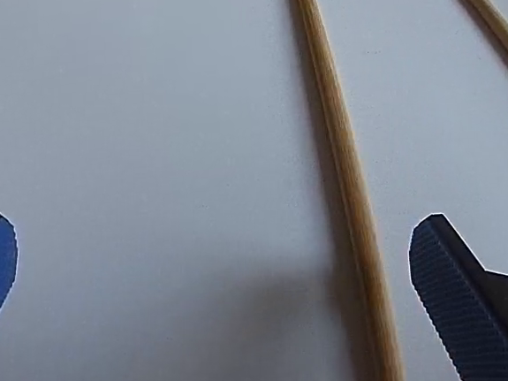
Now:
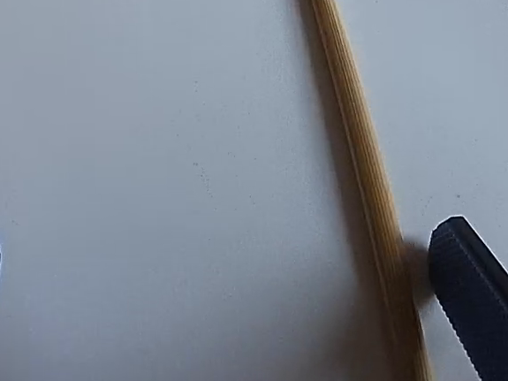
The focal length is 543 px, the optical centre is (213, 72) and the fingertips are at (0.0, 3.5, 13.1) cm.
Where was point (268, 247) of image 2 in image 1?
[263, 271]
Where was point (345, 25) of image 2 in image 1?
[340, 80]
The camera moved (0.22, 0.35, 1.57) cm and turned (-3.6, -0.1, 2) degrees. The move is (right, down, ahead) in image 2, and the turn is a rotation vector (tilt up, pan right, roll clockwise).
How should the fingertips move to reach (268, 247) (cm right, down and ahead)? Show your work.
Same point in image 1: (263, 271)
Lens distortion: too large to triangulate
Depth by eye ≈ 11.7 cm
Right of the camera = (x − centre x) × depth ÷ focal length = (268 − 213) × 11.7 ÷ 543 = 1.2 cm
Down from the camera = (y − centre y) × depth ÷ focal length = (247 − 72) × 11.7 ÷ 543 = 3.8 cm
Offset = (right, down, depth) − fingertips = (1.2, 3.8, 11.7) − (0.0, 3.5, 13.1) = (1.2, 0.3, -1.4) cm
Is that point where the fingertips would close? yes
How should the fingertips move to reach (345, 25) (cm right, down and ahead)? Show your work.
Same point in image 1: (340, 80)
Lens distortion: small
Without the rotation = (340, 80) rotated by (3.6, 0.1, -2) degrees = (341, 41)
Shift in y = 41 − 25 = 16 px
Pixels from centre = 41 − 72 = -31 px
Depth = (focal length × move down − pixels from centre × move ahead) ÷ shift = (543 × 0.35 − (-31) × 1.57) ÷ 16 = (190.05 − (-48.67)) ÷ 16 = 238.72 ÷ 16 = 14.9 cm
Right of the camera = (x − centre x) × depth ÷ focal length = (345 − 213) × 14.9 ÷ 543 = 3.6 cm
Down from the camera = (y − centre y) × depth ÷ focal length = (25 − 72) × 14.9 ÷ 543 = -1.3 cm
Offset = (right, down, depth) − fingertips = (3.6, -1.3, 14.9) − (0.0, 3.5, 13.1) = (3.6, -4.8, 1.8) cm
Is that point where the fingertips would close? no
